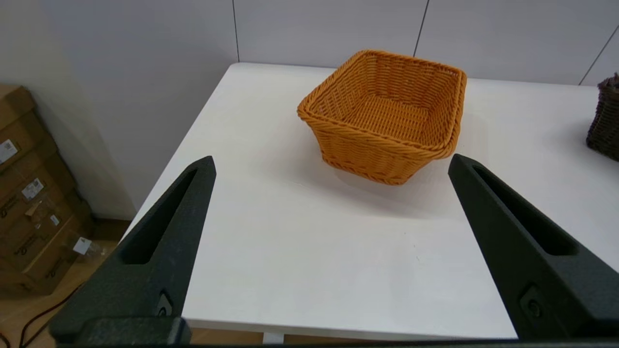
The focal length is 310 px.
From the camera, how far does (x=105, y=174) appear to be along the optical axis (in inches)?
38.88

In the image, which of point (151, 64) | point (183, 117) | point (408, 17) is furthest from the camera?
point (183, 117)

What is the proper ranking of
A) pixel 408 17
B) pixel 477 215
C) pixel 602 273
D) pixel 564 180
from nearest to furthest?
pixel 602 273 → pixel 477 215 → pixel 564 180 → pixel 408 17

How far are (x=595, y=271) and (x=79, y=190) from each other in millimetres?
1302

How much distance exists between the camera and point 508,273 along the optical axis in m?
0.086

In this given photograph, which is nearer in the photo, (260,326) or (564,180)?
(260,326)

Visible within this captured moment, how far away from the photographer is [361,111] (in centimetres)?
57.1

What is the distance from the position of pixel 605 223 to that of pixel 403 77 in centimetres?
37.2

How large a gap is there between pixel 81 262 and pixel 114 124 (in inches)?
22.10

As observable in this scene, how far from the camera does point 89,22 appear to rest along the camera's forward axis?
0.681m

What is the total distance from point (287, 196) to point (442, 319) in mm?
219

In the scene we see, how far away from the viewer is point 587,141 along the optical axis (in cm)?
53.8

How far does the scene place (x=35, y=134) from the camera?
2.838ft

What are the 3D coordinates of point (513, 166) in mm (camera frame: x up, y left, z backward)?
(19, -312, -486)

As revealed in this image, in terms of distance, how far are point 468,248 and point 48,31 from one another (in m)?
0.943

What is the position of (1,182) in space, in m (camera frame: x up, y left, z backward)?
(-0.012, 0.803, -0.794)

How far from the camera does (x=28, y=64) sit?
2.478ft

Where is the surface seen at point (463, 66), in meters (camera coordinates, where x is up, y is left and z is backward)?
(0.265, -0.353, -0.734)

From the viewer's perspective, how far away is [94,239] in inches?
44.77

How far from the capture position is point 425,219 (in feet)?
1.272

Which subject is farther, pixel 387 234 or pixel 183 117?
pixel 183 117

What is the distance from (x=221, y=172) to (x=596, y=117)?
604 millimetres

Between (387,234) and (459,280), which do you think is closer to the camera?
(459,280)
